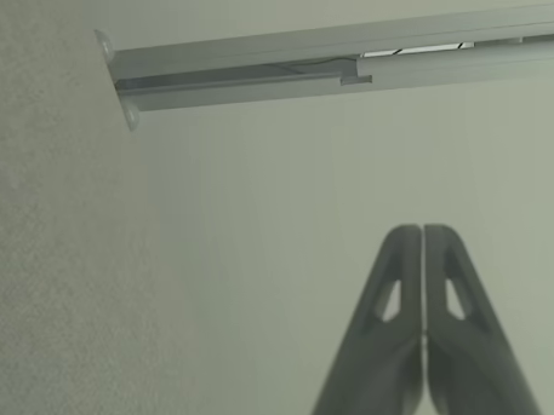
In camera coordinates, point x=428, y=172 has a depth of 71.9 cm.
Point x=407, y=23 has a depth from the camera of 64.6 cm.
From the camera's viewpoint, the closer of point x=142, y=322 and point x=176, y=220 is point x=142, y=322.
From where the picture was taken, point x=172, y=178 is about 76.1 cm away.
The depth of point x=16, y=408 is 26.0 cm.
From where the picture was taken, point x=33, y=369 is about 27.2 cm away.
The vector from point x=176, y=220 to point x=172, y=178 has a length of 5.6 cm.
